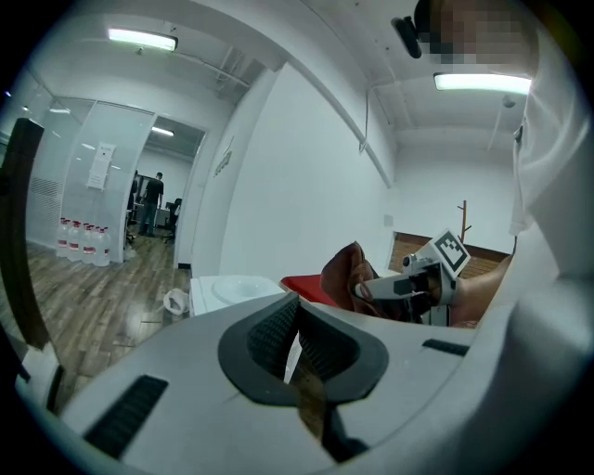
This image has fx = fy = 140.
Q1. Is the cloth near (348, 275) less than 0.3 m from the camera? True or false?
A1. True

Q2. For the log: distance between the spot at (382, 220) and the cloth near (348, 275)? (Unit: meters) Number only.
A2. 2.27

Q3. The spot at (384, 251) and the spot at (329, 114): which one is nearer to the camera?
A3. spot at (329, 114)

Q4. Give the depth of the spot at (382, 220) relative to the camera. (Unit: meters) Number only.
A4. 2.05

